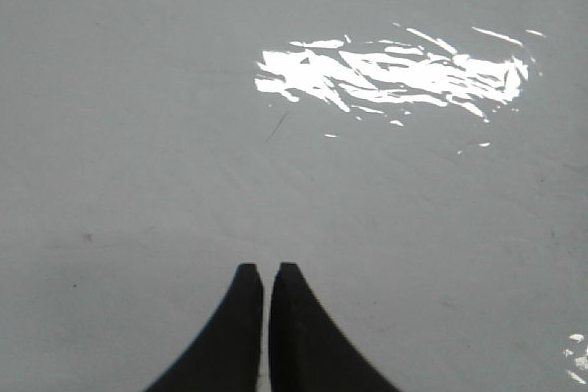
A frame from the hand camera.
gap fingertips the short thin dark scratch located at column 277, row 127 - 11 cm
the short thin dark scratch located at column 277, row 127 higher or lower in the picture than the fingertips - higher
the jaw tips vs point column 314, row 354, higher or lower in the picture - higher
